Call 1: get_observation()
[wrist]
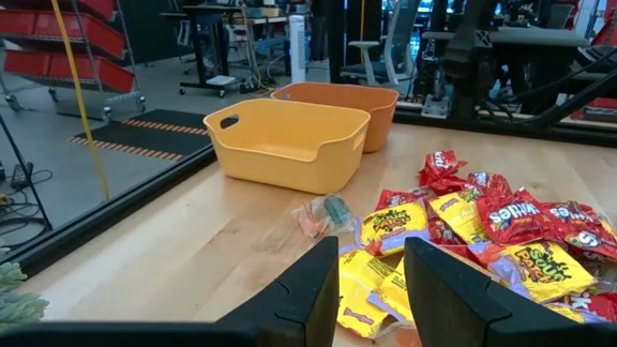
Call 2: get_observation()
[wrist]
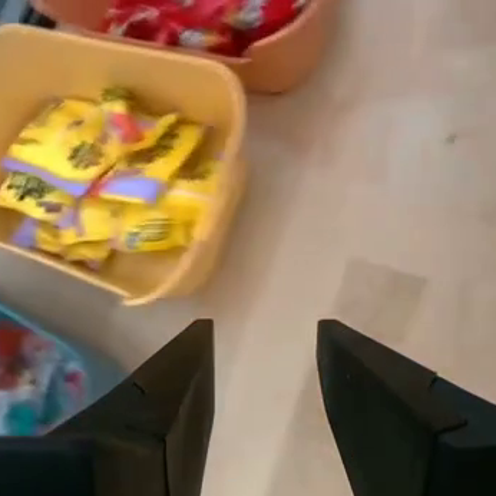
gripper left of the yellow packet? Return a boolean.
false

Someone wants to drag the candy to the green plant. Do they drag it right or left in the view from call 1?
left

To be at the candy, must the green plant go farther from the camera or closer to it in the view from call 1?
farther

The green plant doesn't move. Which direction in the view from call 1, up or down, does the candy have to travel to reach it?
down

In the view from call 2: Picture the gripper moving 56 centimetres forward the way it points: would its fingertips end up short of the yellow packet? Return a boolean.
false

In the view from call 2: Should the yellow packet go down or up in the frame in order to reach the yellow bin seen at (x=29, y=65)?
up

